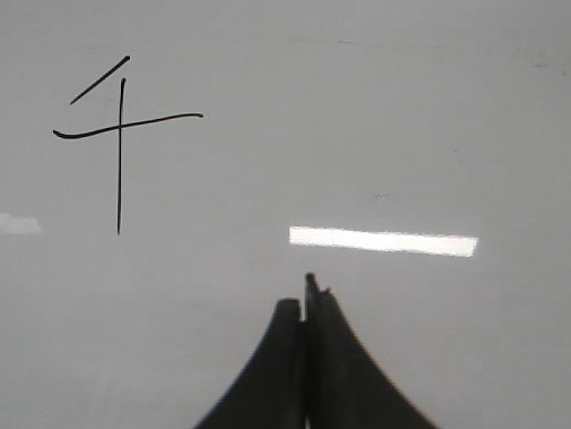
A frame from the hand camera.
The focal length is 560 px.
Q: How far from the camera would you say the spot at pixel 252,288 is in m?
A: 0.337 meters
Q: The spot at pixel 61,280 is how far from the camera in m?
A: 0.347 meters
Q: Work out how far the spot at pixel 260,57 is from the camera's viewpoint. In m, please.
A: 0.352 meters
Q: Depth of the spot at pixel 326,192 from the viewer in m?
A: 0.338 meters
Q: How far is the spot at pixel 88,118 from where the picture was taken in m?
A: 0.357 meters
